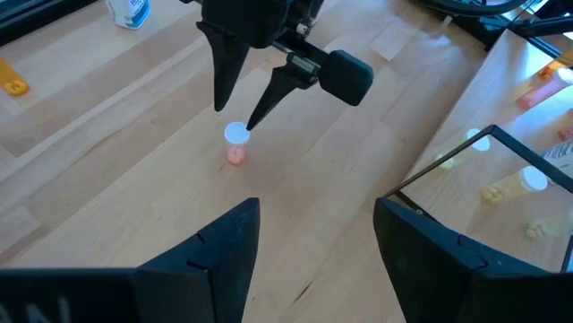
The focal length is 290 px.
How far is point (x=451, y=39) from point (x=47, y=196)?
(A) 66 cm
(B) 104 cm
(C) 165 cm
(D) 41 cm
(A) 66 cm
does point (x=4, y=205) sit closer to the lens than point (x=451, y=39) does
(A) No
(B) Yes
(B) Yes
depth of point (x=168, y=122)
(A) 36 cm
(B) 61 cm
(A) 36 cm
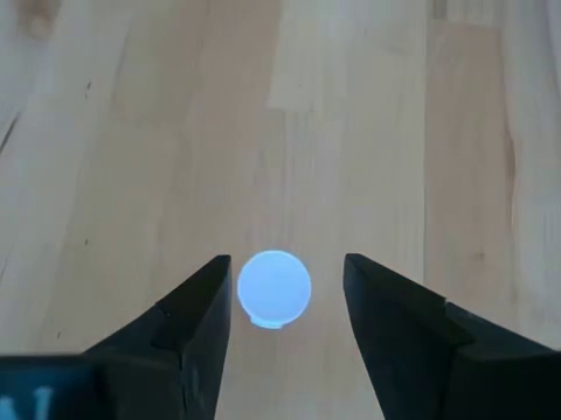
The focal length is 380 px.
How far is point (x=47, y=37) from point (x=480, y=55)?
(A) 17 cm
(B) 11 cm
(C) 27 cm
(C) 27 cm
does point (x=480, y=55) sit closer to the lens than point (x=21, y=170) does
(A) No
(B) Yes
(A) No
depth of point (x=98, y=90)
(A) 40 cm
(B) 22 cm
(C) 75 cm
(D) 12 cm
(B) 22 cm
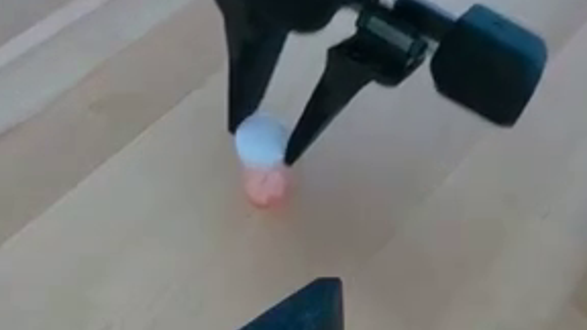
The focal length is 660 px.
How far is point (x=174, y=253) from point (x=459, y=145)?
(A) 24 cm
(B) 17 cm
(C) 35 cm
(B) 17 cm
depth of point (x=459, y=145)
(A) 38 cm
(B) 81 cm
(A) 38 cm
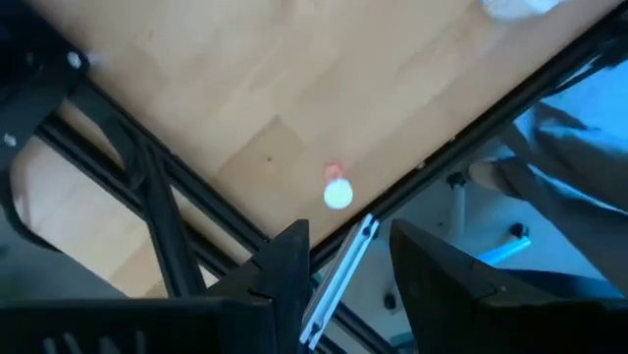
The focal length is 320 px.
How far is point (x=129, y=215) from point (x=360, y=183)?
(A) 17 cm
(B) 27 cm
(B) 27 cm
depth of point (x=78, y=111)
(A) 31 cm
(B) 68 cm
(A) 31 cm
